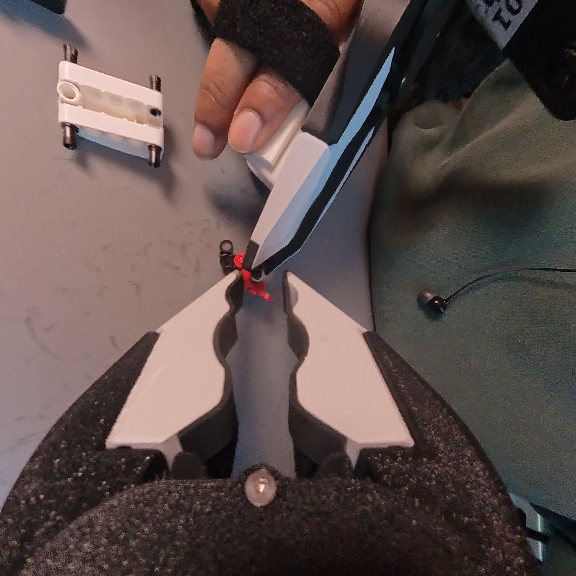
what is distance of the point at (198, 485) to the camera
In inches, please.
1.9

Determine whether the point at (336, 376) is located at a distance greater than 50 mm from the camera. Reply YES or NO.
YES

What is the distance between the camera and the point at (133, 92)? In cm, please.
12.6

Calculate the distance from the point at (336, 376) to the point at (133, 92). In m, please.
0.144

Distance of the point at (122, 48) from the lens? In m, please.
0.138

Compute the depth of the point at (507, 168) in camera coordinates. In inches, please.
8.8

